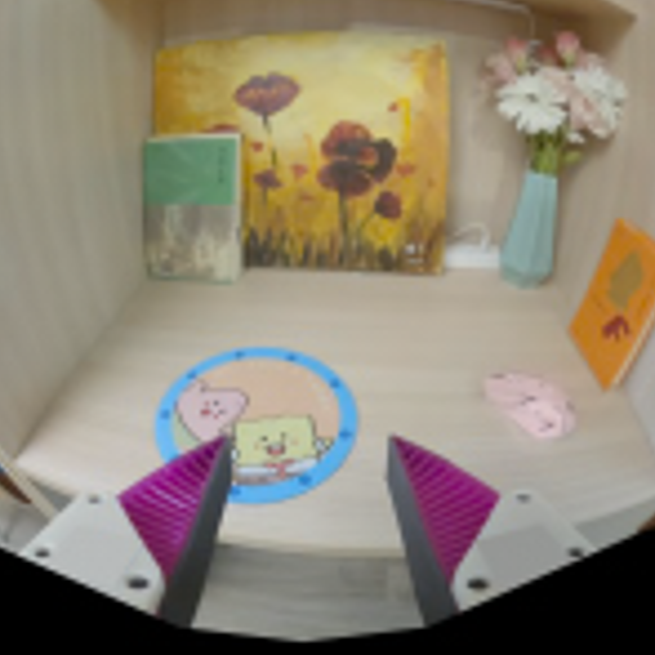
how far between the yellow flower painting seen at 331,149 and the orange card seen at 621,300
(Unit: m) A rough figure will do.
Approximately 0.48 meters.
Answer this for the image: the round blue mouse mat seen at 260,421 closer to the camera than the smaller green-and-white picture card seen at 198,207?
Yes.
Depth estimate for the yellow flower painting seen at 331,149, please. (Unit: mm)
Approximately 563 millimeters.
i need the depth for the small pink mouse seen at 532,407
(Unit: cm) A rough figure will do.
Approximately 37 centimeters.
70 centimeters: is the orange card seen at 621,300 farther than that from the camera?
No.
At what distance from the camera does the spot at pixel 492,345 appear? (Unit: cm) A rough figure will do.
Approximately 50 centimeters.
